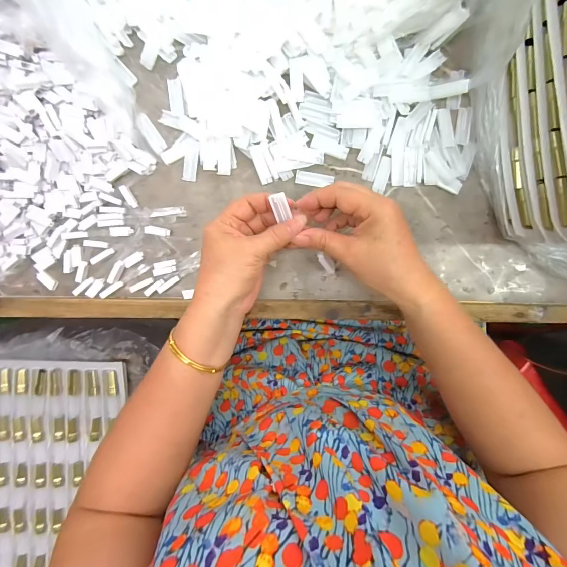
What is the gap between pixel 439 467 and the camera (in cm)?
25.7

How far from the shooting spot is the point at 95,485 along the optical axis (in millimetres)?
284

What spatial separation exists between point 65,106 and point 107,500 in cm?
36.3

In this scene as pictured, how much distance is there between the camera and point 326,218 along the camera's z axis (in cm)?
31.3

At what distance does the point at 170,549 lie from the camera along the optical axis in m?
0.215

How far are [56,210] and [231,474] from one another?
326mm

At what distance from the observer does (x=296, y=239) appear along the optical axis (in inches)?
11.66

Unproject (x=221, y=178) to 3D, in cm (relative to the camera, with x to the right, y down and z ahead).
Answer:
(-6.8, -11.7, 37.2)

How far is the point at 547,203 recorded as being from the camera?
28.3 cm

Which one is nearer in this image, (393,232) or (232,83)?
(393,232)

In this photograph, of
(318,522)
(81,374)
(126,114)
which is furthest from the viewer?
(81,374)

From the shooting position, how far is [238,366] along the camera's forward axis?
43.1 centimetres

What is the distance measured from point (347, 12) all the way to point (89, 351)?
0.609 m

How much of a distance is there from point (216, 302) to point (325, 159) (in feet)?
0.656

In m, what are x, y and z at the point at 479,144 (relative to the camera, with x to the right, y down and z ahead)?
(0.207, -0.146, 0.340)

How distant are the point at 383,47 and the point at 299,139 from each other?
4.78 inches

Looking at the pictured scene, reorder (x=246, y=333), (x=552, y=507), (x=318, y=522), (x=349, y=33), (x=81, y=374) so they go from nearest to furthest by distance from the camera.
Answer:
(x=318, y=522) → (x=552, y=507) → (x=349, y=33) → (x=246, y=333) → (x=81, y=374)

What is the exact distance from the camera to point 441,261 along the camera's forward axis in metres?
0.369

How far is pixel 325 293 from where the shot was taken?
378mm

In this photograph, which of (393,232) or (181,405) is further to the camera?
(181,405)

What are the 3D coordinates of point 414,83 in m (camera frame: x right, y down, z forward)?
(0.137, -0.209, 0.336)

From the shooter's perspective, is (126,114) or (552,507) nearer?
(552,507)

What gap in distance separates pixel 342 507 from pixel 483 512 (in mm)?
101
